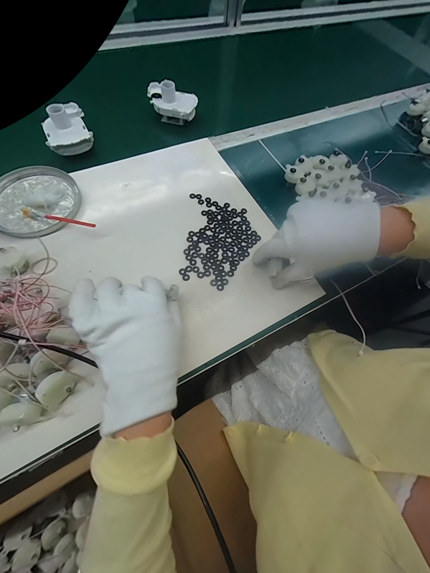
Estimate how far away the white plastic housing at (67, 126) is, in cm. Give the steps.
Endpoints: (70, 102), (69, 156)
Real size ~ 9.4 cm
Apparent size = sqrt((70 - 69)**2 + (156 - 102)**2) = 54 px
Focal length ~ 210 px
Distance = focal length * real size / apparent size = 210 * 9.4 / 54 = 36.6 cm
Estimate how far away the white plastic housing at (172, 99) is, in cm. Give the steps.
Endpoints: (148, 97), (197, 98)
Real size ~ 10.0 cm
Apparent size = sqrt((197 - 148)**2 + (98 - 97)**2) = 49 px
Distance = focal length * real size / apparent size = 210 * 10.0 / 49 = 42.9 cm
